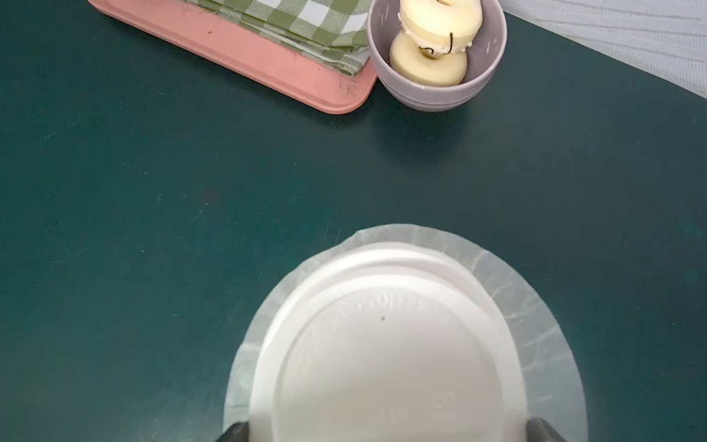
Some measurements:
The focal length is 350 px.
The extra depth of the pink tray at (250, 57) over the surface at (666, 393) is 107 mm.
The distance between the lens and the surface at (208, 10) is 395 mm.
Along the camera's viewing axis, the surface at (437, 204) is 327 mm out.
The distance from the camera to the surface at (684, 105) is 355 mm.
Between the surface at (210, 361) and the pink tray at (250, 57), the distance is 278 mm.
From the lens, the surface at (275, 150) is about 348 mm away.
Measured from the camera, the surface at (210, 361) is 288 mm away.
